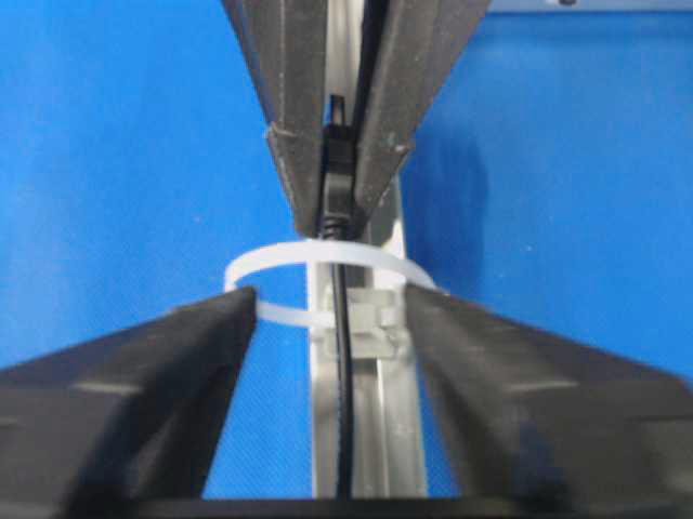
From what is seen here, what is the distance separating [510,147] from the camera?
0.839 feet

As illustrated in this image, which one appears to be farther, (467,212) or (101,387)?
(467,212)

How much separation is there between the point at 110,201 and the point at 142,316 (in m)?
0.045

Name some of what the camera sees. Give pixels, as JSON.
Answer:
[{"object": "ring", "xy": [324, 258]}]

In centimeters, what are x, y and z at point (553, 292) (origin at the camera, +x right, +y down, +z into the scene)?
(7.0, 0.8, 23.3)

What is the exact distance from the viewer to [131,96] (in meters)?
0.263

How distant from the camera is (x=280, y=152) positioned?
0.151m

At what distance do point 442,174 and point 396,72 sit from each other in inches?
4.46

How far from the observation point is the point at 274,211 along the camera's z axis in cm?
24.4

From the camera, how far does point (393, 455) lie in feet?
0.595

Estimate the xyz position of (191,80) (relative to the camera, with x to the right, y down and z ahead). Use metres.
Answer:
(-0.057, -0.072, 0.266)

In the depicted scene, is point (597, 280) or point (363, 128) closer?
point (363, 128)

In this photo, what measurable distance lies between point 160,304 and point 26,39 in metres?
0.128

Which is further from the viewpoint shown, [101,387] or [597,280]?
[597,280]

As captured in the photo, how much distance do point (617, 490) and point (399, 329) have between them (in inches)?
4.60

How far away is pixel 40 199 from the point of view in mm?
244

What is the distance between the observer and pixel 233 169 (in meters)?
0.250

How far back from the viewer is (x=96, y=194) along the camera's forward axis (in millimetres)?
245
